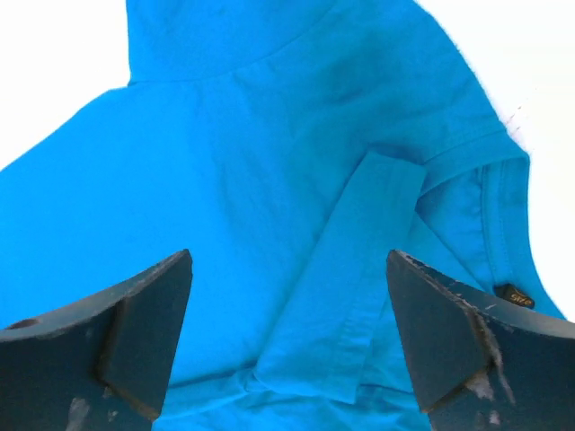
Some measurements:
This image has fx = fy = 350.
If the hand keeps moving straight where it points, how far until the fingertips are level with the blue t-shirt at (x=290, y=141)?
10.4cm
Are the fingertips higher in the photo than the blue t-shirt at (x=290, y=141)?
no
